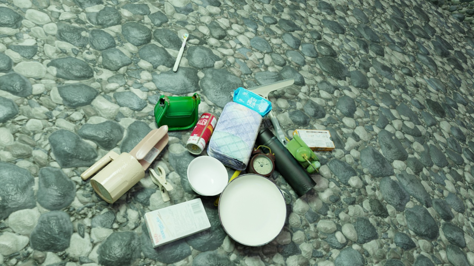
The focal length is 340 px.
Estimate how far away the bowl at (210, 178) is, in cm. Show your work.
Edge pixels: (186, 175), (228, 175)
Physical size across the view ≈ 11.6 cm
Size in pixels = 228 - 186 = 42 px
Depth = focal length × physical size / size in pixels = 340 × 11.6 / 42 = 93.9 cm
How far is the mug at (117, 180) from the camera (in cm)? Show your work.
Edge pixels: (95, 192), (135, 157)
Physical size across the view ≈ 13.2 cm
Size in pixels = √((135 - 95)² + (192 - 157)²) = 53 px
Depth = focal length × physical size / size in pixels = 340 × 13.2 / 53 = 84.7 cm
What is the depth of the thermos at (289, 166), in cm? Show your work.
Edge pixels: (259, 131), (309, 190)
Physical size across the view ≈ 25.2 cm
Size in pixels = √((309 - 259)² + (190 - 131)²) = 77 px
Depth = focal length × physical size / size in pixels = 340 × 25.2 / 77 = 111.3 cm
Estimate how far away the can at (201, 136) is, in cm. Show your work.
Edge pixels: (212, 114), (191, 153)
Physical size across the view ≈ 13.5 cm
Size in pixels = √((212 - 191)² + (153 - 114)²) = 44 px
Depth = focal length × physical size / size in pixels = 340 × 13.5 / 44 = 104.3 cm
